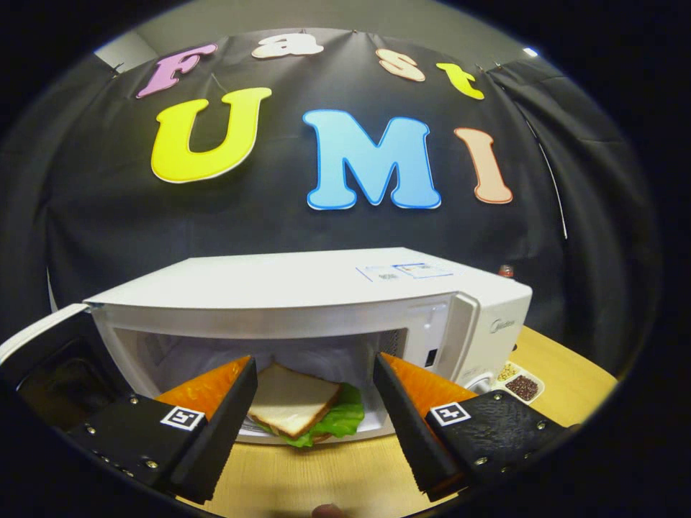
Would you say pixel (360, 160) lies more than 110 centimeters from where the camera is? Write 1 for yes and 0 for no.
0

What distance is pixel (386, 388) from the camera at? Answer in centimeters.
The camera is 11.6 centimeters from pixel (386, 388).

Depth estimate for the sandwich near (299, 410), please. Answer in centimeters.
20.0 centimeters from the camera.

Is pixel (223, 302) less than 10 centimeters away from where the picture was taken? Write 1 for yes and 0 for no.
0

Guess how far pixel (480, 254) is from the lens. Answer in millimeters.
Roughly 586 millimeters from the viewpoint.

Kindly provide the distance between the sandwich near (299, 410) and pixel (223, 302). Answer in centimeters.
Roughly 17.2 centimeters.

